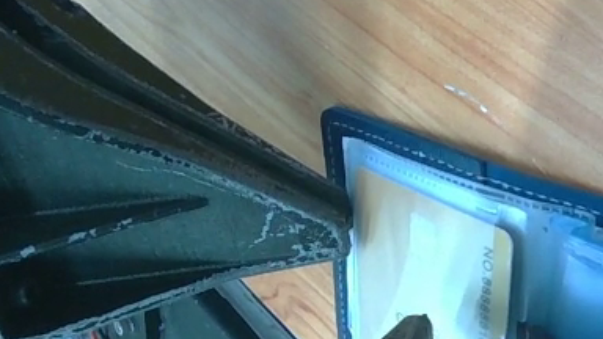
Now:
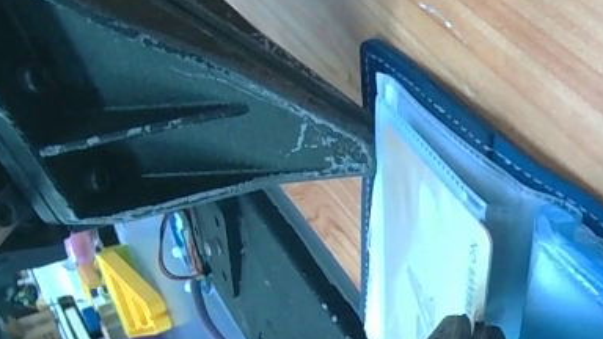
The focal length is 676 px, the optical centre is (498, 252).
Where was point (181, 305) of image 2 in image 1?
out of view
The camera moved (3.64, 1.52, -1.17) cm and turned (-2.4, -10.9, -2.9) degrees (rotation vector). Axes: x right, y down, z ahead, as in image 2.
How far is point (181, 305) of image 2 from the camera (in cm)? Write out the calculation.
Same point in image 1: out of view, so can't triangulate
Estimated depth ≈ 57.6 cm
